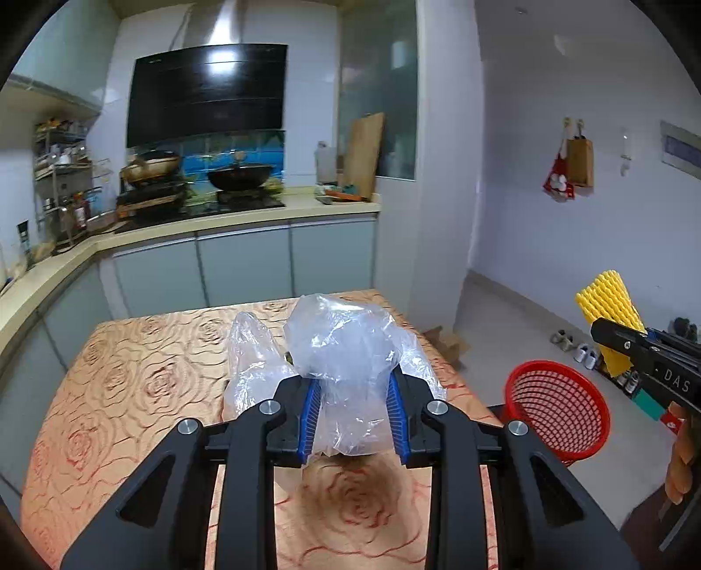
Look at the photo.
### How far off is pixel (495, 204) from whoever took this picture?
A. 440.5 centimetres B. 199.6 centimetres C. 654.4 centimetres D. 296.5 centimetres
B.

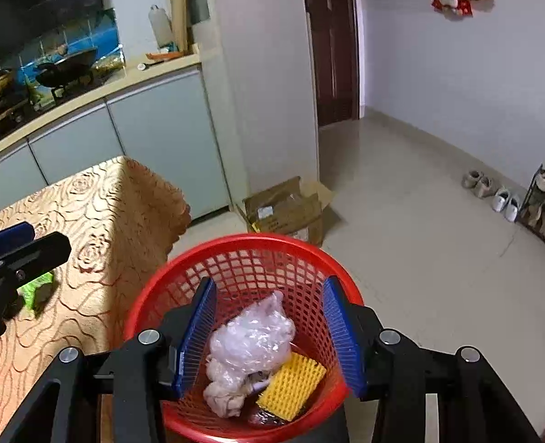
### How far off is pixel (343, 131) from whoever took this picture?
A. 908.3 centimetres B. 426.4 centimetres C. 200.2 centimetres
C.

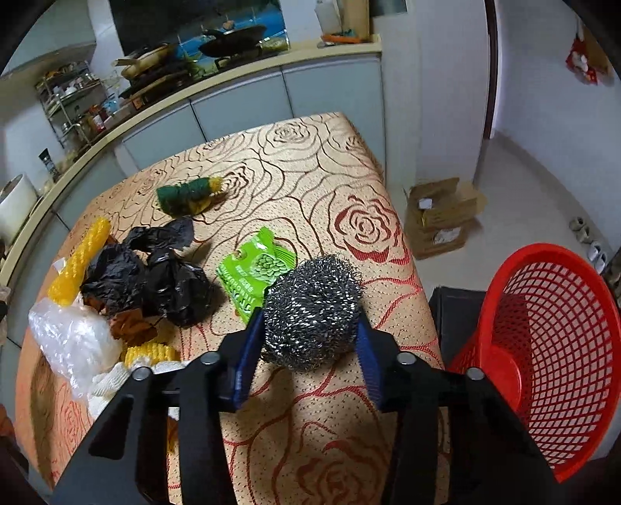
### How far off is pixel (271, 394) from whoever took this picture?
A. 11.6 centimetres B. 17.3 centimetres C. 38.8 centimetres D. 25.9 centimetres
A.

